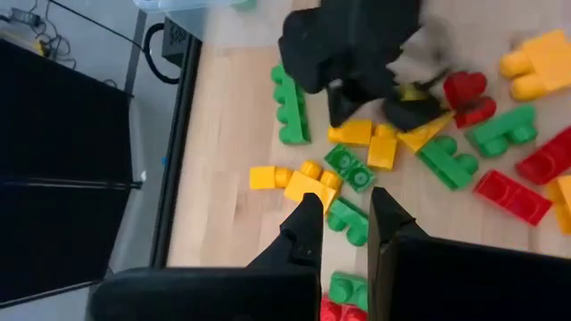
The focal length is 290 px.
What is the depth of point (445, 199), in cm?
35.6
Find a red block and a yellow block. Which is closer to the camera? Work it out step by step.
Red block: at (520, 201), depth ≈ 30.1 cm
Yellow block: at (353, 133), depth ≈ 37.2 cm
Depths: 30.1 < 37.2
Answer: red block
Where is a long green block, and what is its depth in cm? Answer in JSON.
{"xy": [508, 128], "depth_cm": 31.8}
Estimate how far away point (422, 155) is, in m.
0.349
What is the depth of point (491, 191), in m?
0.311
